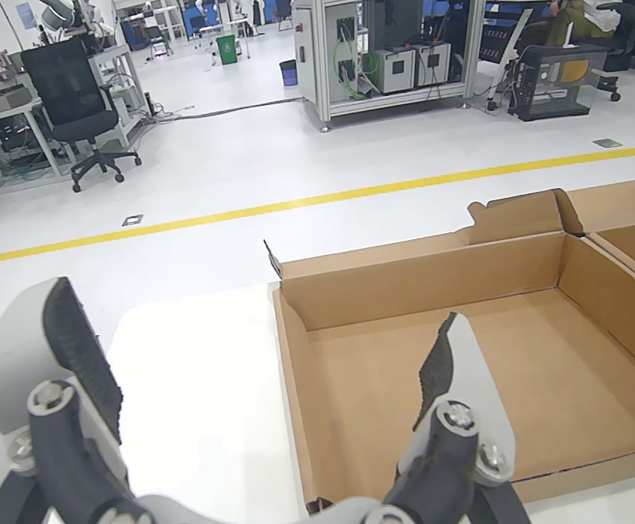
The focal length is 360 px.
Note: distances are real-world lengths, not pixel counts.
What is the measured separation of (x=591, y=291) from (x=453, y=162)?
2221 millimetres

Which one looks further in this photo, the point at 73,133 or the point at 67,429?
the point at 73,133

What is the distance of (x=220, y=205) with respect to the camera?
2.26 m

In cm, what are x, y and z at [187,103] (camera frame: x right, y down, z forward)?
(-148.9, -184.0, 409.1)

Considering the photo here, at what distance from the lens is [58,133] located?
8.135ft

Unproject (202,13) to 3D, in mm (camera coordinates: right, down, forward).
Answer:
(-1803, -3953, 5675)

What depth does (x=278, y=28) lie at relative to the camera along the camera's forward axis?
6.01m

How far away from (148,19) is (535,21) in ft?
17.90

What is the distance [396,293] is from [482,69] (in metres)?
4.07

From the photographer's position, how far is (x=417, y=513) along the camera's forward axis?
0.06 meters

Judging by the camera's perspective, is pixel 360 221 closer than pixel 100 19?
Yes

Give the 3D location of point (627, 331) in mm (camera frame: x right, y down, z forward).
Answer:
(285, 64, 356)

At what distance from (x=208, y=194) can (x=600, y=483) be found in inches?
94.55

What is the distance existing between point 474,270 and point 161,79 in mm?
5741

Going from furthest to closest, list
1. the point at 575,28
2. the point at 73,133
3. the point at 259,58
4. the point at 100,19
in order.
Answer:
the point at 259,58 → the point at 100,19 → the point at 575,28 → the point at 73,133

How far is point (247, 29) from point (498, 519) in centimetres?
701.1

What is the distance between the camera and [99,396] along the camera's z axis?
91 mm

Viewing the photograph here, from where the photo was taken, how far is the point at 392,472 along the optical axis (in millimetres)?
277

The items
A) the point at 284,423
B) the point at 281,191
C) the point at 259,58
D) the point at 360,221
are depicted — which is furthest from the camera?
the point at 259,58

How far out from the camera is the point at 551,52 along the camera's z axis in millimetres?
2699

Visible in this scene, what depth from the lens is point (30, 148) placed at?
334.5cm

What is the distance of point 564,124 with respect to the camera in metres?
2.77

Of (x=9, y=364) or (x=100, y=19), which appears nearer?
(x=9, y=364)
